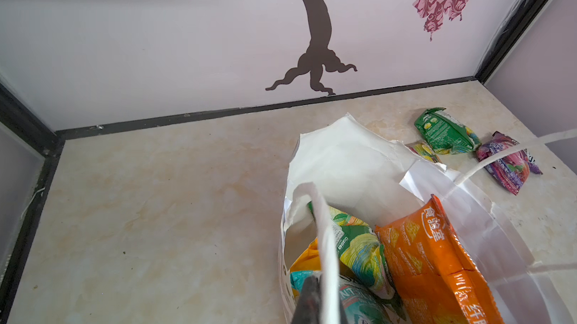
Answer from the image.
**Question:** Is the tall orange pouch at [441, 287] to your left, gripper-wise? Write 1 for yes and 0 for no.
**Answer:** 0

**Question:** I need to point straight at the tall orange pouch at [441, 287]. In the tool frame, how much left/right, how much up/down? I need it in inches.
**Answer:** 4.3 in right; 3.8 in down

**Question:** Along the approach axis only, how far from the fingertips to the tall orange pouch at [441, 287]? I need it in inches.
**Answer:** 2.9 in

